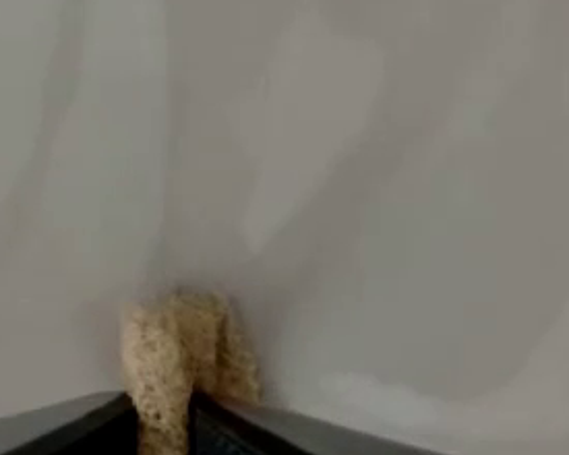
Question: Estimate the real-world distance between point (x=234, y=391) and point (x=338, y=412). [cm] Return JSON.
Answer: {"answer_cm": 4.2}

Question: What's the camera depth reading for point (x=56, y=425)? [cm] Return JSON.
Answer: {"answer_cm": 5.7}

Question: What's farther from the viewpoint: point (x=174, y=327) or point (x=30, y=437)? Return JSON.
Answer: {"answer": "point (x=174, y=327)"}

Question: Quick one: depth of point (x=338, y=412)? [cm] Return JSON.
Answer: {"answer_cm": 11.7}

Question: how far apart point (x=174, y=327) and point (x=56, y=425)
[cm] Return JSON.
Answer: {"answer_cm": 4.9}

Question: I'd like the distance from the camera to point (x=212, y=327). [cm] Return JSON.
Answer: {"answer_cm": 10.7}

Question: Quick one: depth of point (x=383, y=263)? [cm] Return JSON.
Answer: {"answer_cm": 10.9}

